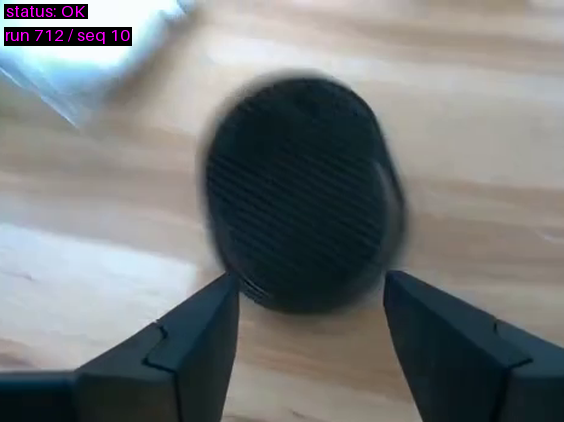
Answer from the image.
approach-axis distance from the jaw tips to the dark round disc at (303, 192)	59 millimetres.
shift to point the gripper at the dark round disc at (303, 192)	2 millimetres left / 9 millimetres up.
